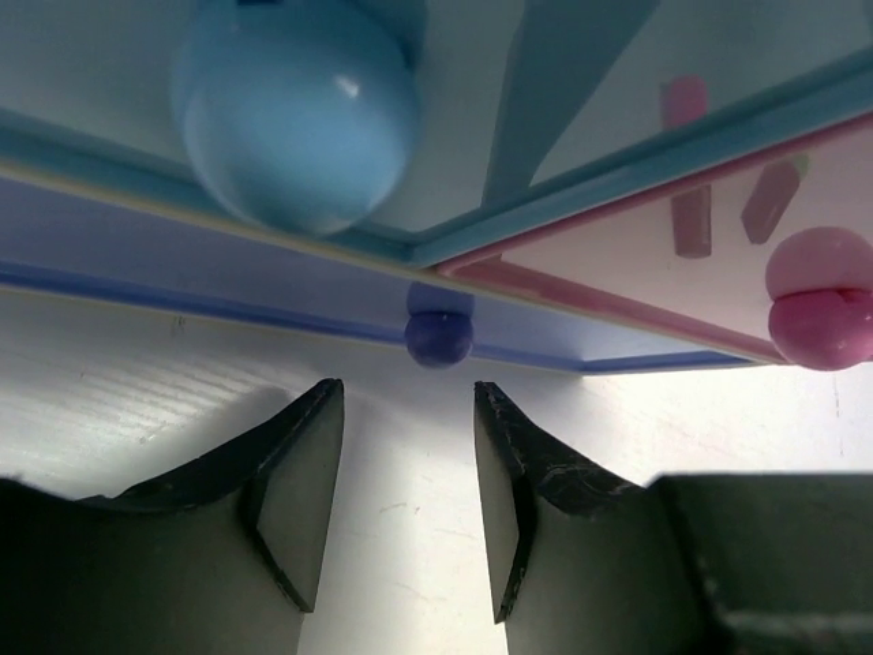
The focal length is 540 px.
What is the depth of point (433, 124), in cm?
5.7
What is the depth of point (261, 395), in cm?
16.0
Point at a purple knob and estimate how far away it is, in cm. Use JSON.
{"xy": [438, 335], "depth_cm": 14.6}
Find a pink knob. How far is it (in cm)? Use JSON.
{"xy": [823, 307], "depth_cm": 10.1}
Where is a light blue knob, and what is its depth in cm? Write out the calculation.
Location: (298, 116)
Edge pixels: (173, 118), (419, 118)
Apparent size = 419 - 173 = 246 px
Actual size ≈ 2.1 cm
Distance = focal length × actual size / apparent size = 540 × 2.1 / 246 = 4.6 cm
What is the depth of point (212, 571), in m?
0.065
